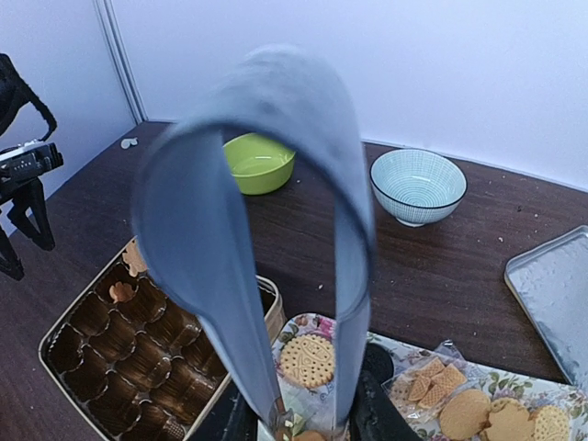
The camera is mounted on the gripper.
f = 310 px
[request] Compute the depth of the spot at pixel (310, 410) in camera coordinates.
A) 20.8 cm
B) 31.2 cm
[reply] A)
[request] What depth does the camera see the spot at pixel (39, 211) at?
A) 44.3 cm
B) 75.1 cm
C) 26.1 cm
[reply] C)
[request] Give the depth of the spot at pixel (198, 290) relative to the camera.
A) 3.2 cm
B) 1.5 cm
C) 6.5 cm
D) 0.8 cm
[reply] C)
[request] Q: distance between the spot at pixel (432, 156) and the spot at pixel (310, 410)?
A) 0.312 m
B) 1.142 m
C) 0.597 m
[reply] A)
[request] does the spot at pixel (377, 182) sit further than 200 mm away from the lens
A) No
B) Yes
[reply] B)
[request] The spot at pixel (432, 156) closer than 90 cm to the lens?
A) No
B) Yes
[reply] B)
